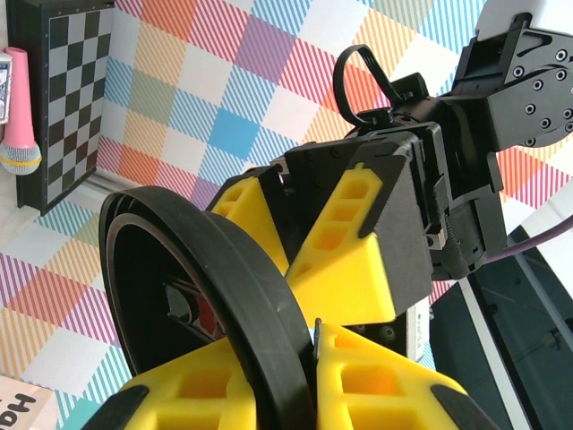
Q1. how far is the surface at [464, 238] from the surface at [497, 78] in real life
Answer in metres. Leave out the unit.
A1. 0.10

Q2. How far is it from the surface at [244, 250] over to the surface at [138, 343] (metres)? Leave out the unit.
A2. 0.08

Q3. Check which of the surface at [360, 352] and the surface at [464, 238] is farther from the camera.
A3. surface at [464, 238]

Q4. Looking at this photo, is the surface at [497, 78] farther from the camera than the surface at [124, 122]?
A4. No

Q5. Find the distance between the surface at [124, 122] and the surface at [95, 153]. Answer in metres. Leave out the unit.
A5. 0.09

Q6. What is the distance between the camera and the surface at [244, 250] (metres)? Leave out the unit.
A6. 0.08

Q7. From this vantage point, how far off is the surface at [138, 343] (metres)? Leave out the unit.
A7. 0.12

